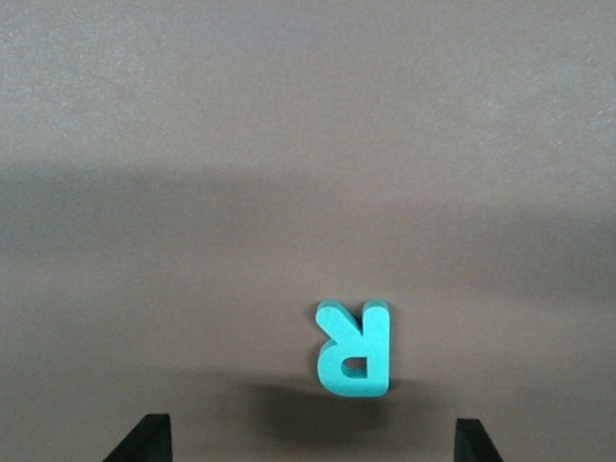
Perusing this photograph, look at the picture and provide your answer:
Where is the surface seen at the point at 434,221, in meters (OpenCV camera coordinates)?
(0.043, -0.003, 0.163)

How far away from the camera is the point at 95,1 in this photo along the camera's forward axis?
6.33 inches

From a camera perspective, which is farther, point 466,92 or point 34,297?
point 34,297

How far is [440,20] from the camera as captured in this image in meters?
0.153

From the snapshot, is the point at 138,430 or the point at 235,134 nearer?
the point at 138,430

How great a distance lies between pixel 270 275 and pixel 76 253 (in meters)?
0.068

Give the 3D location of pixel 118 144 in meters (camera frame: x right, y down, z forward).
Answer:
(-0.063, -0.029, 0.167)

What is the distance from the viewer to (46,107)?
0.549 feet

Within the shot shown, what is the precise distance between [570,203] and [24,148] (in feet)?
0.609

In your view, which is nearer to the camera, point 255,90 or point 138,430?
point 138,430

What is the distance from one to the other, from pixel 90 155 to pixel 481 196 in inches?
5.22

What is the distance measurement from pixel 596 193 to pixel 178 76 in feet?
0.474

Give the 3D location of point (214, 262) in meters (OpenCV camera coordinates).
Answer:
(-0.032, 0.011, 0.171)

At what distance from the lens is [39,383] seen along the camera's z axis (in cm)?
18.3

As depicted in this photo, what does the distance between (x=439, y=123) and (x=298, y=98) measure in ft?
0.153

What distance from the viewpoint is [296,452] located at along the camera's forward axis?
180mm

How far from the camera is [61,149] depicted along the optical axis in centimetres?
16.9

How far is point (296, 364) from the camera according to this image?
0.571 ft

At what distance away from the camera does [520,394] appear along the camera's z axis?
169 millimetres

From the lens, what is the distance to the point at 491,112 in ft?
0.511

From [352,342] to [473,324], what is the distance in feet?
0.146
